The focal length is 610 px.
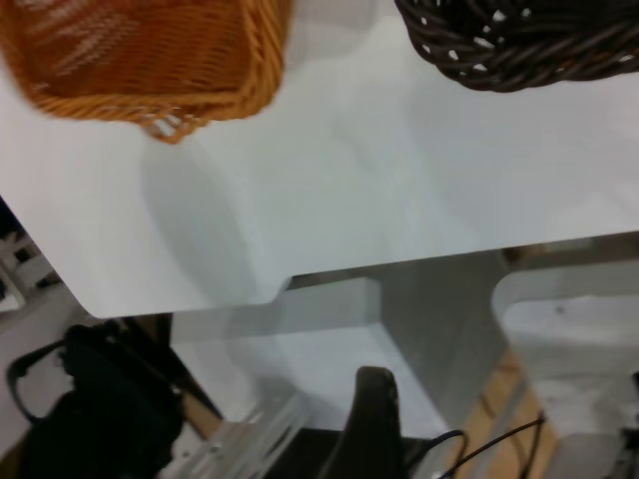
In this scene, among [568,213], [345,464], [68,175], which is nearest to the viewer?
[345,464]

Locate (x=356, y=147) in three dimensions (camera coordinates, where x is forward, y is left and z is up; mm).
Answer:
(397, -28, 64)

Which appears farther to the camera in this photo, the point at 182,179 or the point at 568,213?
the point at 182,179

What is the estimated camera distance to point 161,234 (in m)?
0.620

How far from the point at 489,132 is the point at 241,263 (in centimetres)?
29.1

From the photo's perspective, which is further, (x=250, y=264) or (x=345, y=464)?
(x=250, y=264)

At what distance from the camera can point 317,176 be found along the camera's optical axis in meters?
0.435

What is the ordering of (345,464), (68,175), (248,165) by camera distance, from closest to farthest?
(345,464) < (248,165) < (68,175)

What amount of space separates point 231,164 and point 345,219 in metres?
0.112

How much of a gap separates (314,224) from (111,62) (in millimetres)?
180

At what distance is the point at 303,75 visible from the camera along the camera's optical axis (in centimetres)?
39.3

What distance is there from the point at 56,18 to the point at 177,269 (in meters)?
0.311

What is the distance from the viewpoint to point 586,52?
0.692 ft

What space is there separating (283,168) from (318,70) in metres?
0.092

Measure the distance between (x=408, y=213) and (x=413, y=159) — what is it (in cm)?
4.1

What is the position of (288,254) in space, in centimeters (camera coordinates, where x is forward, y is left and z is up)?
(50.8, 2.2, -0.9)

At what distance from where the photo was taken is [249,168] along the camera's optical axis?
0.478 meters

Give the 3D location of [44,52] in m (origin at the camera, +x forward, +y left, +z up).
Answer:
(0.377, 0.166, 0.119)

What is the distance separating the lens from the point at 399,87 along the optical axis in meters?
0.353

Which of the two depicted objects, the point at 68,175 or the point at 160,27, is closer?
the point at 160,27

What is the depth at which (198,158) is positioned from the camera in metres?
0.511

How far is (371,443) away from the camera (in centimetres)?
9.6

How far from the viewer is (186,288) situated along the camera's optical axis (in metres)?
0.654
